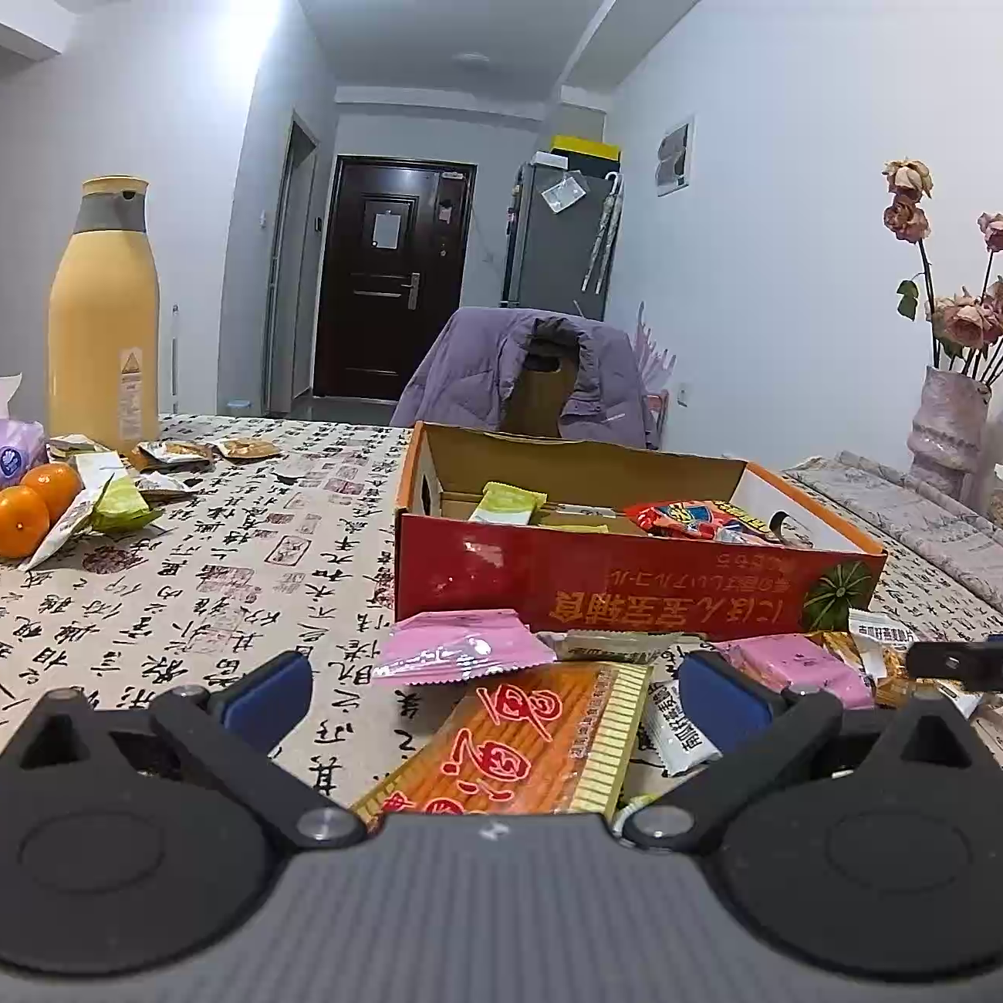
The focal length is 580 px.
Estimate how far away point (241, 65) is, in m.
1.954
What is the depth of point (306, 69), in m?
2.721
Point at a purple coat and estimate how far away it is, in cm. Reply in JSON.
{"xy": [469, 370], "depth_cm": 127.9}
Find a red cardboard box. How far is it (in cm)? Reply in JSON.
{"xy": [627, 579], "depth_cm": 31.3}
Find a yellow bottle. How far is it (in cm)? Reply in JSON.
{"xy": [105, 290], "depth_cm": 45.8}
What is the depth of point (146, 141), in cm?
200.4
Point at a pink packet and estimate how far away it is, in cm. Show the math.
Position in the image: (456, 646)
Opposite edges: (381, 649), (542, 643)
Size in pixels = sqrt((542 - 381)**2 + (649 - 643)**2) = 161 px
Actual size ~ 6.9 cm
Depth = focal length * actual size / size in pixels = 580 * 6.9 / 161 = 24.9 cm
